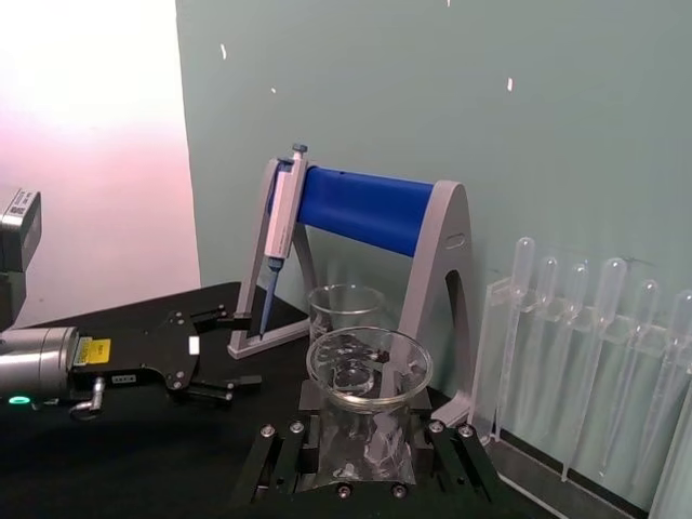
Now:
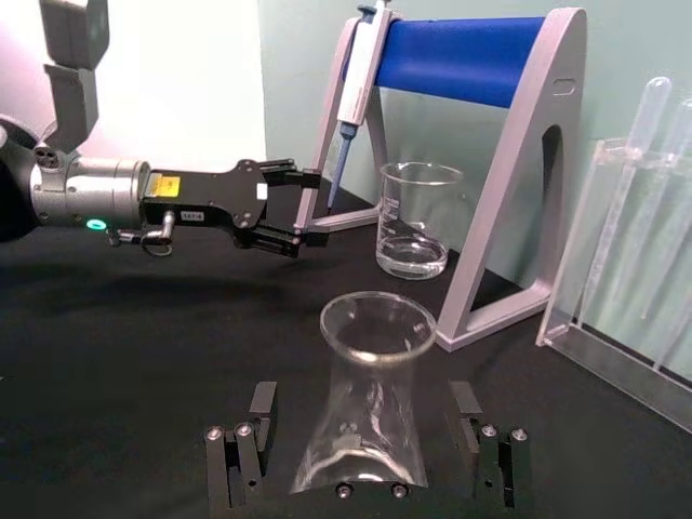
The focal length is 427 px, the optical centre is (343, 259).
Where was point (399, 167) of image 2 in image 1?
[326, 289]
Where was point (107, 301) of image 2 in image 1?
[26, 465]
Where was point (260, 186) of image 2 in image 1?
[192, 339]
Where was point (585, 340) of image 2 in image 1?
[504, 451]
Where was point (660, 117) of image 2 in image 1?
[531, 267]
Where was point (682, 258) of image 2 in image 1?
[570, 374]
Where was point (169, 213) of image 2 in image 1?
[99, 380]
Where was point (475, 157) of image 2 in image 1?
[393, 276]
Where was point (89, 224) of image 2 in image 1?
[11, 400]
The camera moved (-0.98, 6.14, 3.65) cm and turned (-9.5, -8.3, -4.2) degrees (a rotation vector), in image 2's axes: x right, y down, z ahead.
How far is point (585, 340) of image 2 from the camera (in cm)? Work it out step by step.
In image 1: (504, 451)
Lens distortion: small
Without the rotation = (504, 451) rotated by (9.5, 8.3, 4.2) degrees = (554, 394)
Parallax in y = 394 - 340 = 54 px
Pixels from centre = 394 - 259 = 135 px
Depth = (focal length * move down - pixels from centre * move ahead) / parallax = (427 * 6.14 - 135 * 3.65) / 54 = (2621.78 - 492.75) / 54 = 2129.03 / 54 = 39.4 cm
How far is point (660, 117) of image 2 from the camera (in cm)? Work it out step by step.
In image 1: (531, 267)
Lens distortion: small
Without the rotation = (531, 267) rotated by (9.5, 8.3, 4.2) degrees = (614, 211)
Parallax in y = 211 - 117 = 94 px
Pixels from centre = 211 - 259 = -48 px
Depth = (focal length * move down - pixels from centre * move ahead) / parallax = (427 * 6.14 - (-48) * 3.65) / 94 = (2621.78 - (-175.2)) / 94 = 2796.98 / 94 = 29.8 cm
